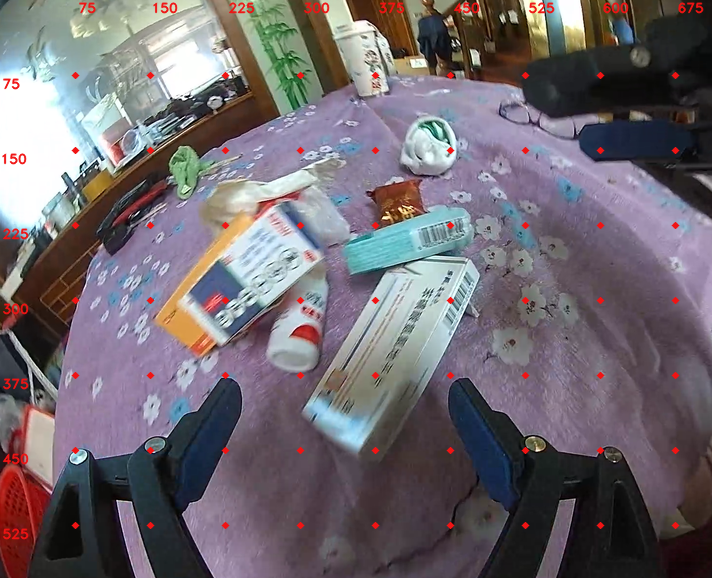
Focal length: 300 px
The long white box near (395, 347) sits 139 mm from the camera.
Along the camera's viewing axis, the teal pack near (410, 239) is 160 mm out.
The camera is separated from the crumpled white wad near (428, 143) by 255 mm.
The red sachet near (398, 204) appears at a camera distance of 213 mm.
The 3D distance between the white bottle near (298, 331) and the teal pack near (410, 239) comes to 79 mm.
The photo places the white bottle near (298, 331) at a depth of 162 mm.
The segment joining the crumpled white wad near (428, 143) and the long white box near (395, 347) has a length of 208 mm.
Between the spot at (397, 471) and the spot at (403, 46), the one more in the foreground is the spot at (397, 471).
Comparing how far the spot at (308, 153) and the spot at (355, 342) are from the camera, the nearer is the spot at (355, 342).
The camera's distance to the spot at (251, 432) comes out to 156 mm.
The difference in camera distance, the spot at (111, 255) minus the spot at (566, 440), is 321 mm.
